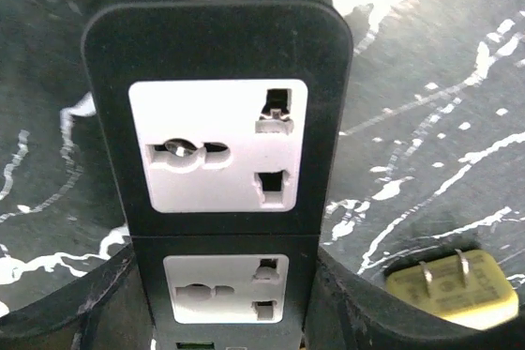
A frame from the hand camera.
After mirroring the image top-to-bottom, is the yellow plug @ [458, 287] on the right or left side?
right
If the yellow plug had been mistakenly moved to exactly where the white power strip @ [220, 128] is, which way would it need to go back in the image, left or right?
right
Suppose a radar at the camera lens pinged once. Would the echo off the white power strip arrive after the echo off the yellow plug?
no
